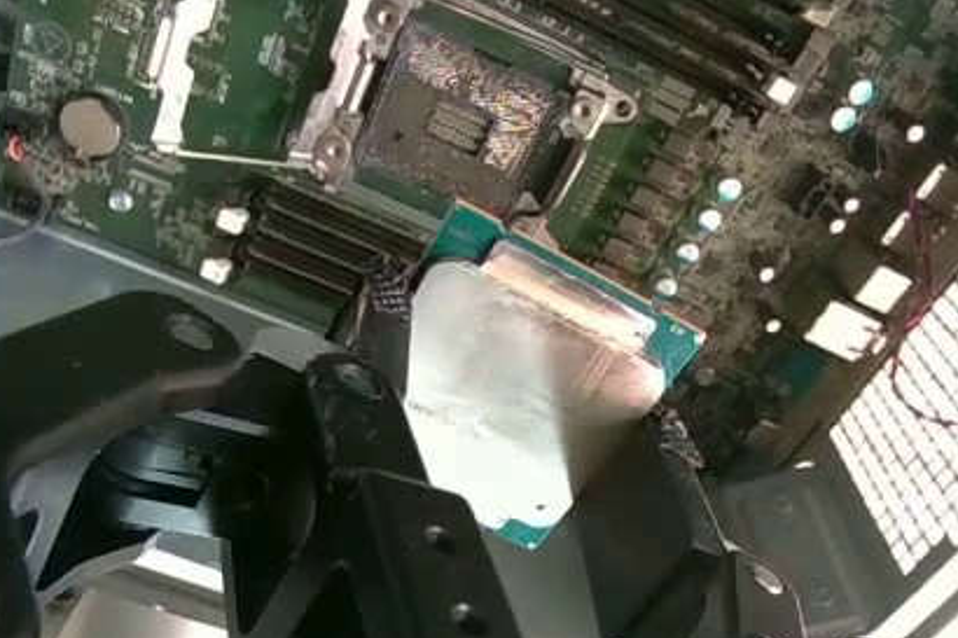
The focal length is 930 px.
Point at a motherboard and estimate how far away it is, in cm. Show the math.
Location: (692, 87)
Endpoints: (5, 134), (956, 134)
Span in pixels = 956 - 5 = 951 px
Physical span: about 31.3 cm
Depth = focal length * physical span / span in pixels = 930 * 31.3 / 951 = 30.6 cm
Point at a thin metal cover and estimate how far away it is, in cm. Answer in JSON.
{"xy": [519, 398], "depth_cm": 14.7}
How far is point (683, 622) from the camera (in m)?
0.12
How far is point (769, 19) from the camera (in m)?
0.29
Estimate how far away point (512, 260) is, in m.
0.15
